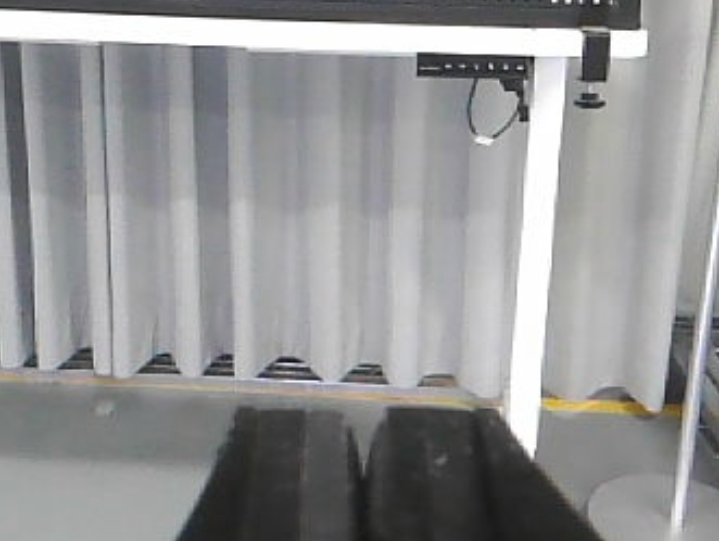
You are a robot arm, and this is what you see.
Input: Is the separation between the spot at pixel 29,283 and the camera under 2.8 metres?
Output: yes
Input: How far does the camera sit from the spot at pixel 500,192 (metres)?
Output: I'd estimate 2.004 metres.
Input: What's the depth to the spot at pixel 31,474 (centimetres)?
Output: 188.1 centimetres or so.
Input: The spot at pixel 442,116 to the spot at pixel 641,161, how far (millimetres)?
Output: About 377 millimetres.
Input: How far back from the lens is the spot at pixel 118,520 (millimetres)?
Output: Looks like 1759 millimetres.
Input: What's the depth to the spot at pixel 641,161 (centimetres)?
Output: It's roughly 197.5 centimetres from the lens.
